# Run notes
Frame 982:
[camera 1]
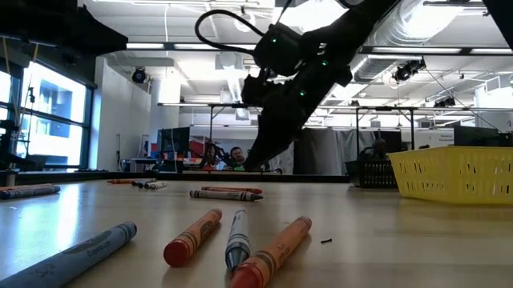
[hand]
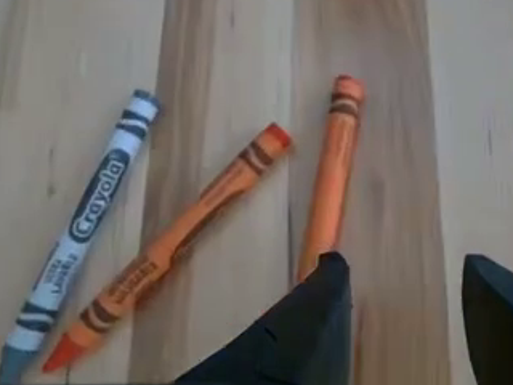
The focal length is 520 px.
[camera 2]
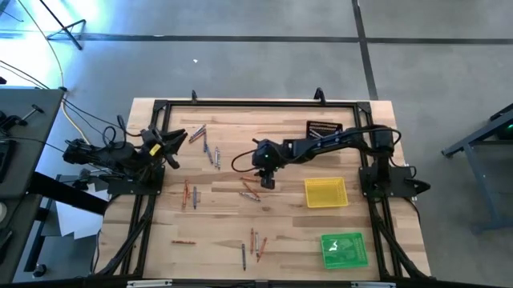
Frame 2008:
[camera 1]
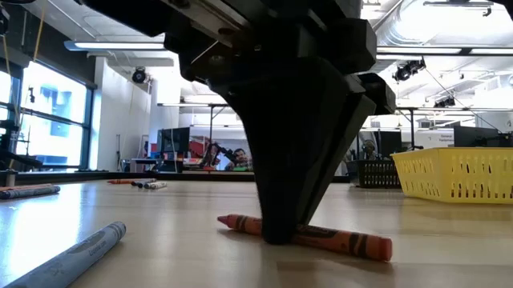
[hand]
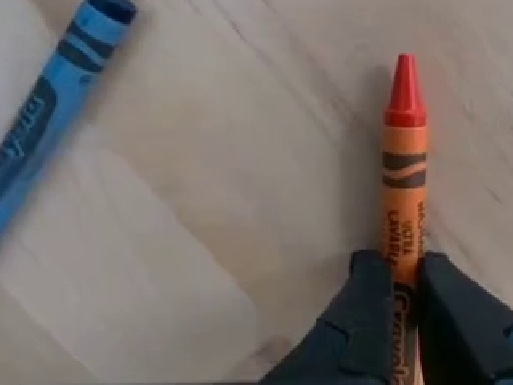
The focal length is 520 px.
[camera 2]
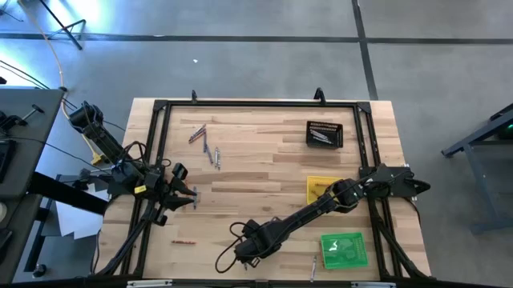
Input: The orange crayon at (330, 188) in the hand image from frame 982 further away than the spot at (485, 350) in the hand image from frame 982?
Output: yes
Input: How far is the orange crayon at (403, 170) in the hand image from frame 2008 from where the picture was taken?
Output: 9.2 cm
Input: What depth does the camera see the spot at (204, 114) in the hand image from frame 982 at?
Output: 16.9 cm
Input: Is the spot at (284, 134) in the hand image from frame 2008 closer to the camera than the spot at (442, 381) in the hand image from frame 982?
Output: yes
